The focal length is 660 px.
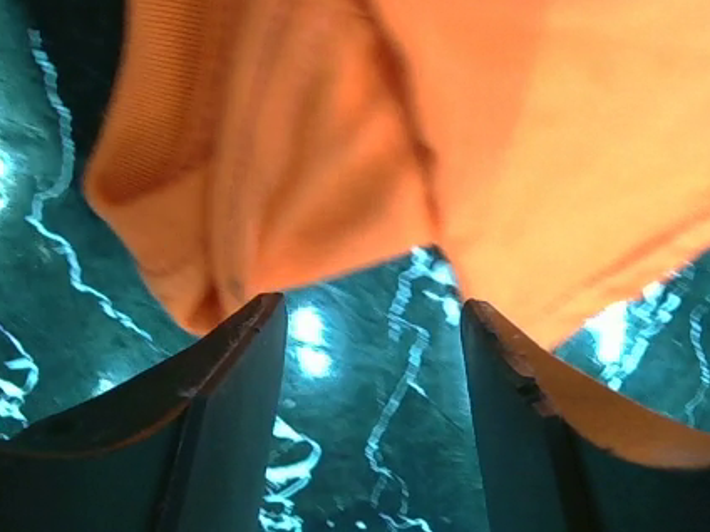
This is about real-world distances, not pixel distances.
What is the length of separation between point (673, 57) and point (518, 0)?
5.7 centimetres

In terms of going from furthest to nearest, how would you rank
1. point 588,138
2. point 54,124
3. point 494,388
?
point 588,138 > point 54,124 > point 494,388

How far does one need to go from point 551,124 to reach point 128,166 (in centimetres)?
10.6

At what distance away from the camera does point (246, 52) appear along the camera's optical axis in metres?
0.138

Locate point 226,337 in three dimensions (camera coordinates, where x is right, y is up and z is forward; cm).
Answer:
(-2.2, -1.2, 11.4)

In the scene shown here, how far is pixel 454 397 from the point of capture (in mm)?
239

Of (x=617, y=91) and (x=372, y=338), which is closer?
(x=617, y=91)

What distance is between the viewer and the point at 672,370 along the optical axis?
0.288 m

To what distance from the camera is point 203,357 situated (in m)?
0.103

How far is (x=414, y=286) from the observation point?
0.201 m

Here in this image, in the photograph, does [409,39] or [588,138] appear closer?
[409,39]

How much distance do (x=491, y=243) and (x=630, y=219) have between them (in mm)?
56

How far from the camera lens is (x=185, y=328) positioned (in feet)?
0.566

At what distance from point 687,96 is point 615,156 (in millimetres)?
26

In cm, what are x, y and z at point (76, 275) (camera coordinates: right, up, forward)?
(-6.6, -0.2, 15.8)

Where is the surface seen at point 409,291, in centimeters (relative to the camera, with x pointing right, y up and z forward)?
(1.7, -0.8, 20.1)

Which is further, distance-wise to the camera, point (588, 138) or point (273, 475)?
point (273, 475)

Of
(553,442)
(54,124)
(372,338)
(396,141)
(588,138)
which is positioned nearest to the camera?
(553,442)

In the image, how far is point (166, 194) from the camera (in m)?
0.150

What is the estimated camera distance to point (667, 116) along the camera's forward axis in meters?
0.185

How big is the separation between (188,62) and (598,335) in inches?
7.35

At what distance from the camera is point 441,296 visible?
8.16 inches
